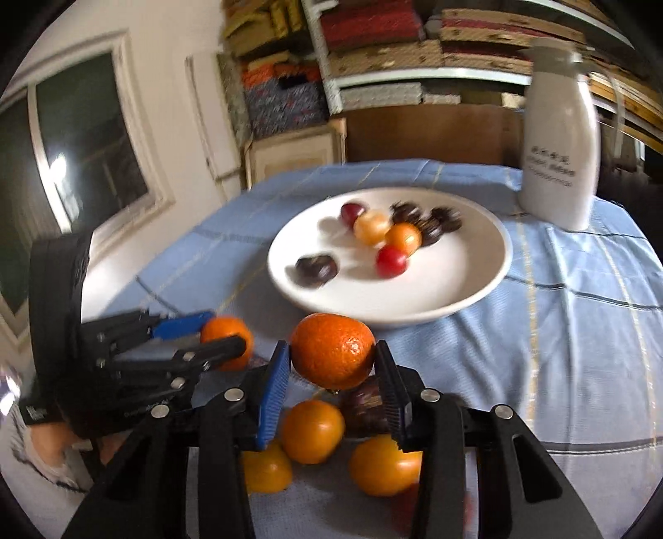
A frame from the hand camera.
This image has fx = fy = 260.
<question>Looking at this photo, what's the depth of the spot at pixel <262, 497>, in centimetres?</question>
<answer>11.5 cm</answer>
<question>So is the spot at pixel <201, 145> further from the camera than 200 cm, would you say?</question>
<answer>no</answer>
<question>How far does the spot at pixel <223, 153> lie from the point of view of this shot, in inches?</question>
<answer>50.4 in</answer>
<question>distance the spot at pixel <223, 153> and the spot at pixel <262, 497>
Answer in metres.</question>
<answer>1.597 m</answer>
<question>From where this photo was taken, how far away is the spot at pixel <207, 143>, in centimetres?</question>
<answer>116.5 cm</answer>
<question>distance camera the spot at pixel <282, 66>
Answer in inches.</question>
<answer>44.4 in</answer>
